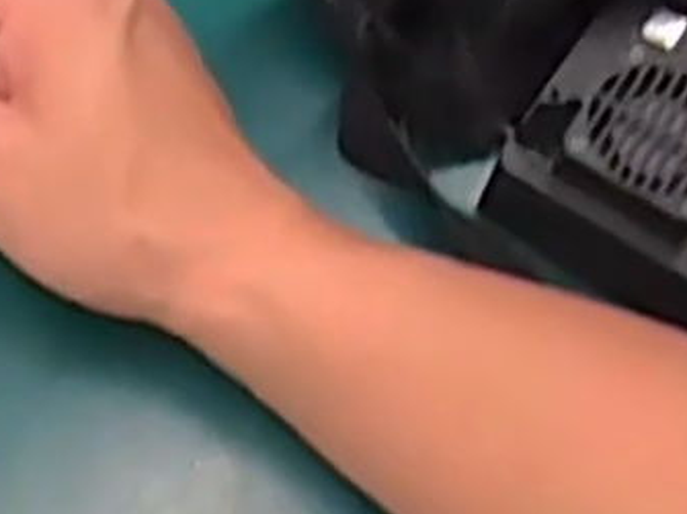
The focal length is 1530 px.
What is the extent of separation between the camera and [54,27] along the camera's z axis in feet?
1.175

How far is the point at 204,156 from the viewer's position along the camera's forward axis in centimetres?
36.6

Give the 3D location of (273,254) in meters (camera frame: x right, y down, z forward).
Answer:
(-0.017, 0.000, 0.359)

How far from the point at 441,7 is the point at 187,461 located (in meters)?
0.140

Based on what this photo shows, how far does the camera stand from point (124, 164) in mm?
358

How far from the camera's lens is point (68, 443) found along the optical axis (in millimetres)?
399

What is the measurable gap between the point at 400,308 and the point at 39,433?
0.108 metres

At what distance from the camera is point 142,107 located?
362 mm

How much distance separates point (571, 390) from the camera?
350 millimetres

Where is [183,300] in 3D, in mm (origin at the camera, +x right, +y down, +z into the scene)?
(-38, 10, 362)

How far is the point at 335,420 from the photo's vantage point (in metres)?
0.368

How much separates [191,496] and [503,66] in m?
0.142

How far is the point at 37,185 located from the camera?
35.8 cm

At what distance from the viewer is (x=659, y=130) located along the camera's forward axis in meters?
0.400

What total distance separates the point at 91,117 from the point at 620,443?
0.142 meters

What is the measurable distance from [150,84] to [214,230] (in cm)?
3.9

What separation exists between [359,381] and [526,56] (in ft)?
0.360

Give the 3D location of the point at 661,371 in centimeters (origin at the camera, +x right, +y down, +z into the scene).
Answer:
(7.1, 2.6, 35.1)
